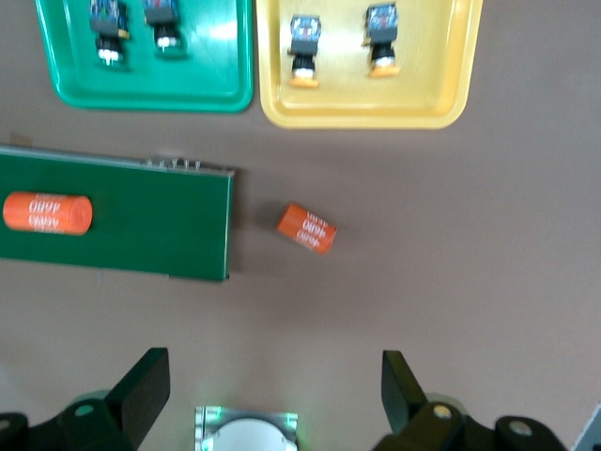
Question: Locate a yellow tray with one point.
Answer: 365,103

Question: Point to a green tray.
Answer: 201,80

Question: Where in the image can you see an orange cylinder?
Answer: 47,212

